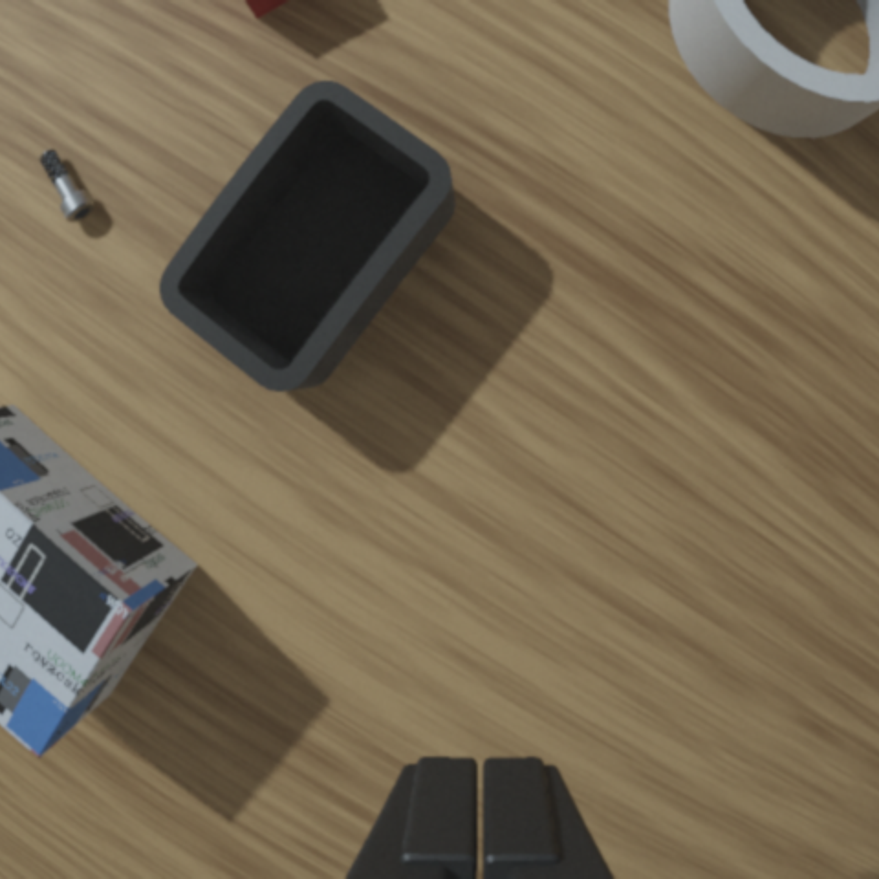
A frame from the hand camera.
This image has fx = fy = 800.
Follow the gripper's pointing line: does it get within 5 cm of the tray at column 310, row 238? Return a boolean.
False

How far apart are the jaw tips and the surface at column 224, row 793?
9.3 in from the fingertips.

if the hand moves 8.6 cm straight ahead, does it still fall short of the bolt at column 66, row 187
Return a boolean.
True

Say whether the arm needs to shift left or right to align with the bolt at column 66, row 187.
Should be left.

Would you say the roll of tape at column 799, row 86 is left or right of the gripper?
The answer is right.

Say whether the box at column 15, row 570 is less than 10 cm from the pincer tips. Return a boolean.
False

